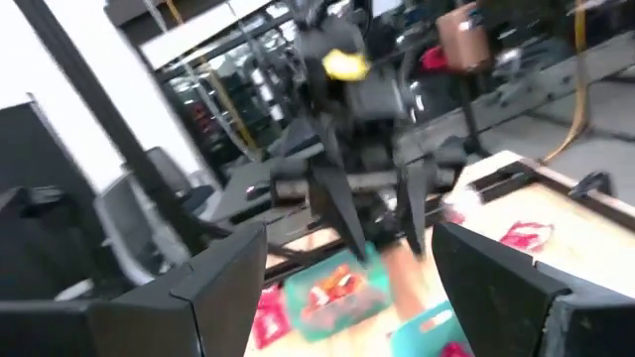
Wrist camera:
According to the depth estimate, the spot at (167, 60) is 334 centimeters from the camera.
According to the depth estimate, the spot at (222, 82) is 347 centimeters from the camera.
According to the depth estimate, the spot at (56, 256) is 195 centimeters from the camera.
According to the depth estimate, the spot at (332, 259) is 65 centimeters from the camera.
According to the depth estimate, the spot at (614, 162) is 191 centimeters from the camera.
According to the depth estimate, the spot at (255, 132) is 361 centimeters from the camera.
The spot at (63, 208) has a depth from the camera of 204 centimeters.
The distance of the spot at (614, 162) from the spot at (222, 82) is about 337 centimeters.
